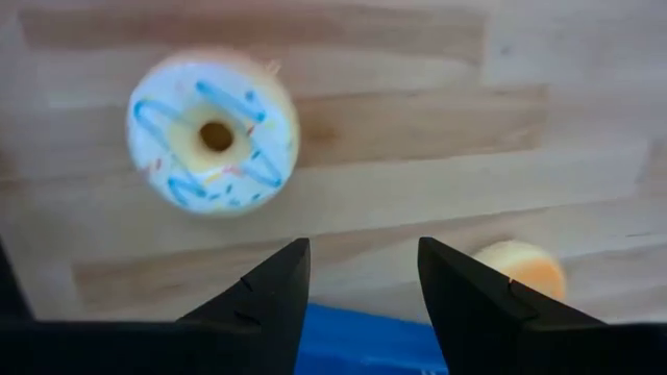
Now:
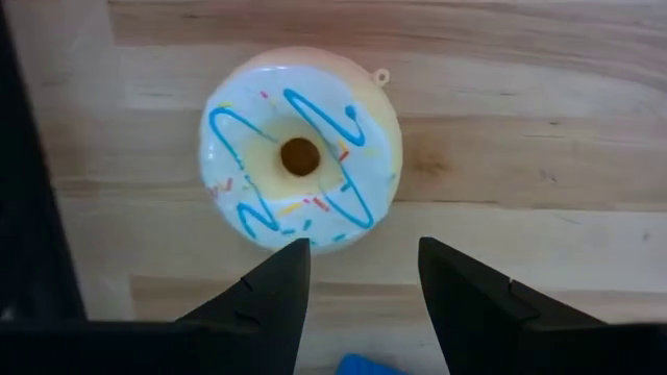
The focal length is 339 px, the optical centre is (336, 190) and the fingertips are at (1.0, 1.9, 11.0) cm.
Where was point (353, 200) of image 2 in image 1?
[263, 165]
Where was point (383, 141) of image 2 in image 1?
[278, 116]
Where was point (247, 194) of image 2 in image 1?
[175, 170]
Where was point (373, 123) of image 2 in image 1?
[270, 103]
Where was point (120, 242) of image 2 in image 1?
[58, 233]
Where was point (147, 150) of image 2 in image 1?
[75, 144]
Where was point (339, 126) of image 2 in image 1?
[243, 108]
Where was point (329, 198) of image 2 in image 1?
[244, 166]
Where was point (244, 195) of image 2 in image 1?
[173, 171]
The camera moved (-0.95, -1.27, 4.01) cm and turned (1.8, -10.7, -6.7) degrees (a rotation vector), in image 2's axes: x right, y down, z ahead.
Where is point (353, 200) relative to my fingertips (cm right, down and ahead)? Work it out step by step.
Match in image 1: (263, 165)
Lens distortion: small
Corrected for the turn = (263, 165) rotated by (-1.8, 10.7, 6.7) degrees = (330, 172)
Disparity in y = 172 − 200 = -28 px
Pixels from centre = 172 − 190 = -18 px
Depth = (focal length × move down − pixels from centre × move ahead) / disparity = (339 × (-1.27) − (-18) × 4.01) / (-28) = (-430.53 − (-72.18)) / (-28) = -358.35 / (-28) = 12.8 cm
Right of the camera = (x − centre x) × depth / focal length = (353 − 336) × 12.8 / 339 = 0.6 cm
Down from the camera = (y − centre y) × depth / focal length = (200 − 190) × 12.8 / 339 = 0.4 cm
Offset = (right, down, depth) − fingertips = (0.6, 0.4, 12.8) − (1.0, 1.9, 11.0) = (-0.4, -1.5, 1.8) cm
Would closing now pinch that exact spot? no
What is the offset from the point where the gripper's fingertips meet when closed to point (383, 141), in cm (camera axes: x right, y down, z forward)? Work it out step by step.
Match in image 1: (278, 116)
Lens distortion: small
Corrected for the turn = (278, 116) rotated by (-1.8, 10.7, 6.7) degrees = (350, 125)
Disparity in x = 350 − 383 = -33 px
Pixels from centre = 350 − 336 = 14 px
Depth = (focal length × move right − pixels from centre × move ahead) / disparity = (339 × (-0.95) − 14 × 4.01) / (-33) = (-322.05 − 56.14) / (-33) = -378.19 / (-33) = 11.5 cm
Right of the camera = (x − centre x) × depth / focal length = (383 − 336) × 11.5 / 339 = 1.6 cm
Down from the camera = (y − centre y) × depth / focal length = (141 − 190) × 11.5 / 339 = -1.7 cm
Offset = (right, down, depth) − fingertips = (1.6, -1.7, 11.5) − (1.0, 1.9, 11.0) = (0.6, -3.6, 0.5) cm
Would closing now pinch that exact spot? no
